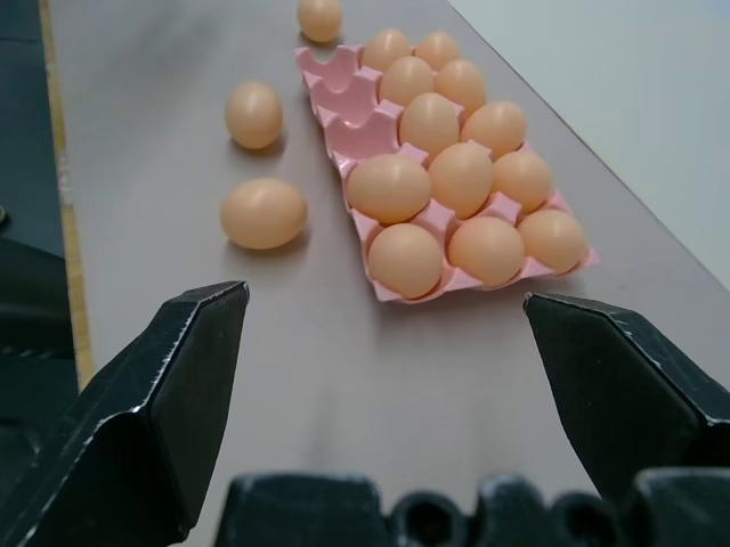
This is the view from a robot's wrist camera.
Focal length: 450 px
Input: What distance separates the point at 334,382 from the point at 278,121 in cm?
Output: 18.3 cm.
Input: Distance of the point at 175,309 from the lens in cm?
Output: 7.2 cm.
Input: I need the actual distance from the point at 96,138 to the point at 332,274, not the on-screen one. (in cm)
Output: 19.2 cm.
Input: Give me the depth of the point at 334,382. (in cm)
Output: 21.5 cm.
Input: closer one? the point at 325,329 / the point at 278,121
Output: The point at 325,329.
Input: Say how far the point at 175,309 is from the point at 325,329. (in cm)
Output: 16.3 cm.
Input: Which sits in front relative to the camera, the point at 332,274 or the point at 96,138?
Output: The point at 332,274.
